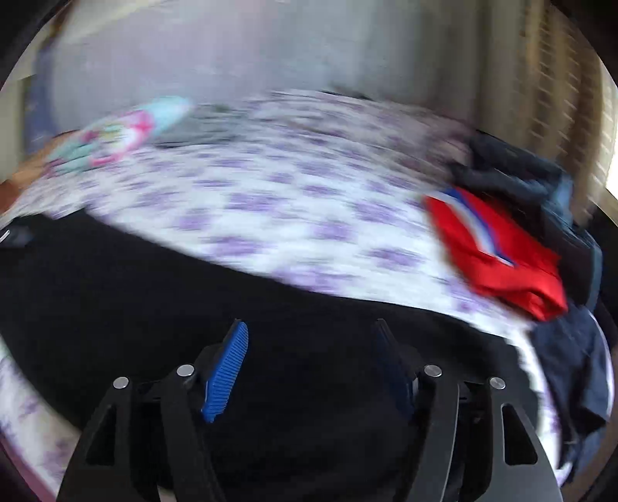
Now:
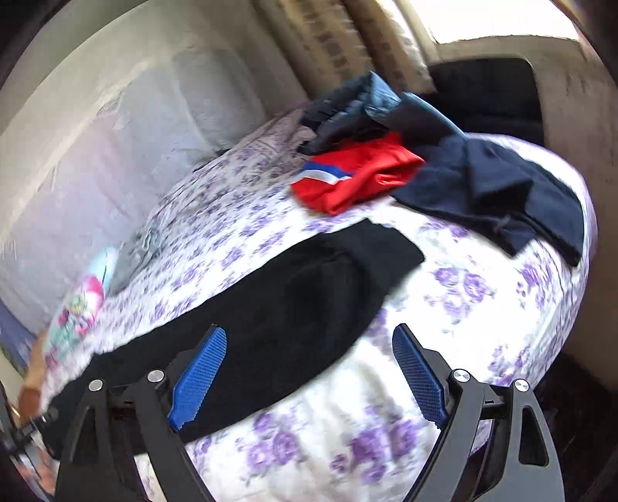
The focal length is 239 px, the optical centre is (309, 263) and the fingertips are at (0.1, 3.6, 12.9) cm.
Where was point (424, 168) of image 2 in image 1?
[563, 325]
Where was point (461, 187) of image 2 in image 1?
[573, 373]
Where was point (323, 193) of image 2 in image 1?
[473, 254]
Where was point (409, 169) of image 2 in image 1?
[553, 310]
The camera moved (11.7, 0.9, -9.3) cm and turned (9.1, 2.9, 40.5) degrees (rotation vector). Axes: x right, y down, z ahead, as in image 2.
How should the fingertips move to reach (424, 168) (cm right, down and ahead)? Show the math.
Match in image 1: (563, 325)
Lens distortion: too large to triangulate
Depth ≈ 25.1 cm
Right of the camera ≈ 14.1 cm
Down from the camera ≈ -11.7 cm
From the fingertips = (right, down, depth) - fingertips = (14.1, -11.7, 25.1) - (0.1, 3.6, 12.9) = (14.0, -15.3, 12.2) cm
Between the fingers? no
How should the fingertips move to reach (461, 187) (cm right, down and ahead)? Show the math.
Match in image 1: (573, 373)
Lens distortion: too large to triangulate
Depth ≈ 19.3 cm
Right of the camera ≈ 15.0 cm
Down from the camera ≈ -7.6 cm
From the fingertips = (right, down, depth) - fingertips = (15.0, -7.6, 19.3) - (0.1, 3.6, 12.9) = (14.9, -11.2, 6.4) cm
Between the fingers? no
